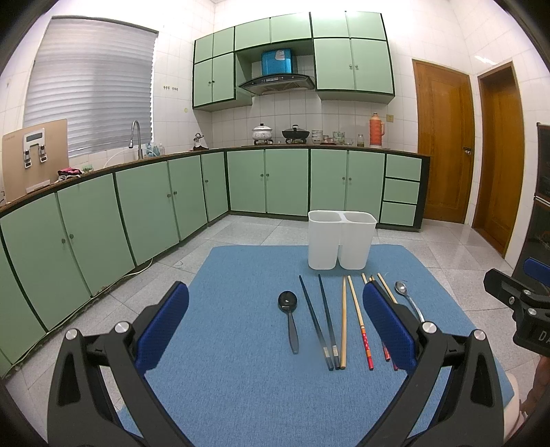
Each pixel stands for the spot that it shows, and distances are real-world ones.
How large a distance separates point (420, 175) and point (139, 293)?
2.480m

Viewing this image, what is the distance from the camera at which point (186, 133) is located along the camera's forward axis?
225.2 centimetres

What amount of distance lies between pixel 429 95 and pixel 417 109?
0.966 ft

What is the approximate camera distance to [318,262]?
1.553 ft

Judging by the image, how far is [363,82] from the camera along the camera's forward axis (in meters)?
1.573

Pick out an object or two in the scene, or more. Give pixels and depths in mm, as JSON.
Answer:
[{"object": "black spoon", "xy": [288, 309], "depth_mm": 356}]

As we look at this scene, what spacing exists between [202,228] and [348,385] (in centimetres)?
209.3

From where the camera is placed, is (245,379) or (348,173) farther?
(348,173)

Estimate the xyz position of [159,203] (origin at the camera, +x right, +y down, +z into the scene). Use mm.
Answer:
(-889, -171, 1425)

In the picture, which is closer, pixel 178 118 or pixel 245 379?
pixel 245 379

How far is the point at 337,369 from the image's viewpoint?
0.236 meters

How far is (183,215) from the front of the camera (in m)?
1.703

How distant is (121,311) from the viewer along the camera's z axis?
912mm

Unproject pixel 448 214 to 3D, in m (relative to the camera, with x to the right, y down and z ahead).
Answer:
(2.256, -0.142, 2.093)

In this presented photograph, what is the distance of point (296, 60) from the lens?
6.630 feet

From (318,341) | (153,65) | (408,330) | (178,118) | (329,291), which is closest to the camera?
(408,330)

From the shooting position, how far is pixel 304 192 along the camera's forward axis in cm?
210.7

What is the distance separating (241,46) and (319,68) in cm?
97.1
